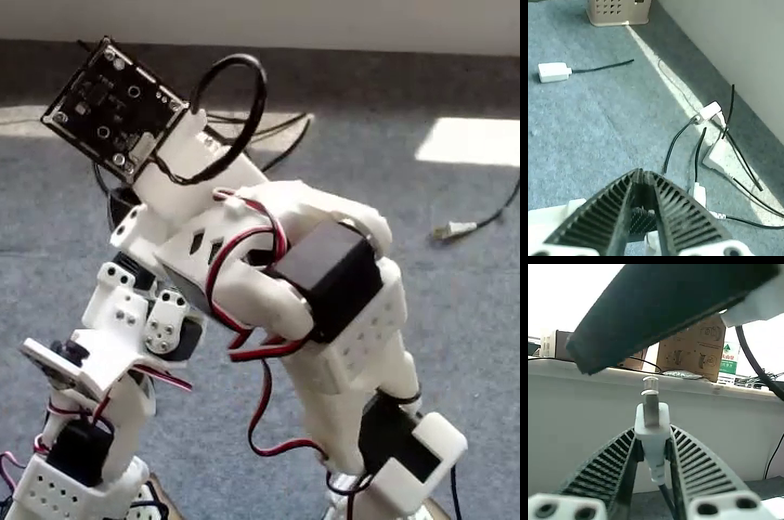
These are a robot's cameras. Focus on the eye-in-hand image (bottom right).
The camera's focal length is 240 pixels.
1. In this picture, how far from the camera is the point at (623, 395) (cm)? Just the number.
49.0
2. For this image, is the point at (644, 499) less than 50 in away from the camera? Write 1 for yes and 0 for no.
1
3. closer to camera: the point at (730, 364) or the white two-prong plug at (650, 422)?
white two-prong plug at (650, 422)
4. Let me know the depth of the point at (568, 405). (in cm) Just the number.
44.8
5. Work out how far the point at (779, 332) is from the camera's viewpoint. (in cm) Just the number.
82.0
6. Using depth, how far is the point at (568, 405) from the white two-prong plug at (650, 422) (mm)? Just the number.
364
